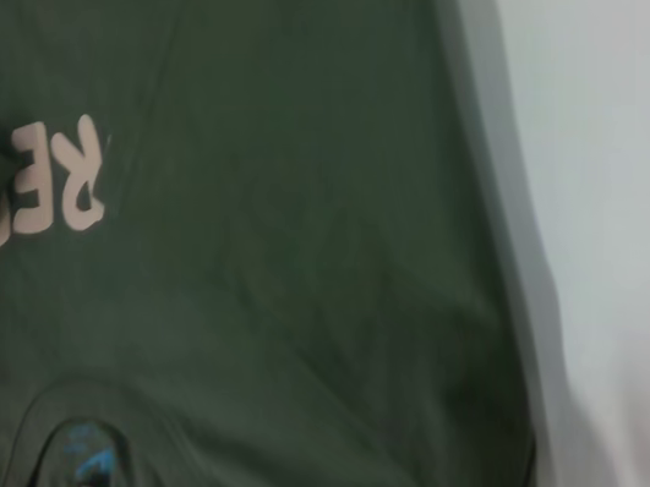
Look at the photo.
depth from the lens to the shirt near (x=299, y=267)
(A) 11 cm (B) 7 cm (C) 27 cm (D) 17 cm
C
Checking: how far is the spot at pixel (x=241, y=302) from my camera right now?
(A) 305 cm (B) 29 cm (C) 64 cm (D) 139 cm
B
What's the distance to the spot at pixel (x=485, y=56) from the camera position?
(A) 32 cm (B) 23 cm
B
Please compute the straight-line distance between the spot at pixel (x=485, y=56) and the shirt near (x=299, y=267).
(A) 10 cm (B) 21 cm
A
